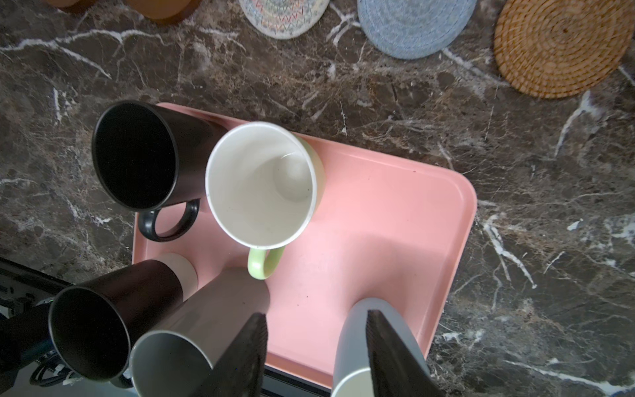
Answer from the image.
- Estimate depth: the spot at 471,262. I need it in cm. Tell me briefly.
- It's 24.0 cm away.
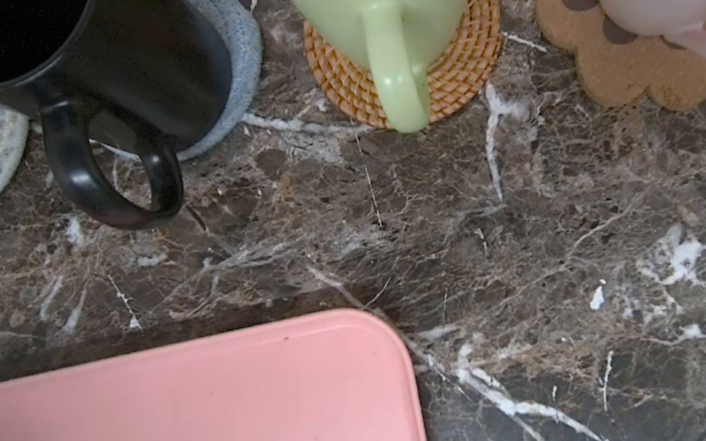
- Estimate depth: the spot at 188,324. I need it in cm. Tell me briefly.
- It's 28.1 cm away.
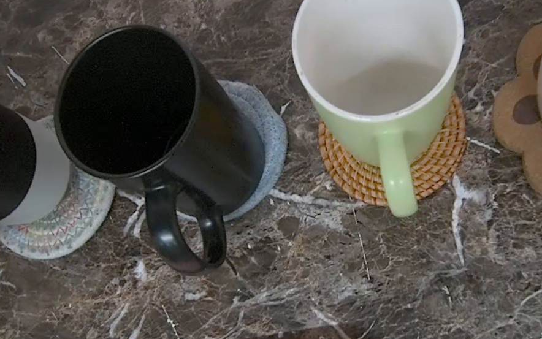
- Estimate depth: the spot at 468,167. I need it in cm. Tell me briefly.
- It's 26.9 cm away.
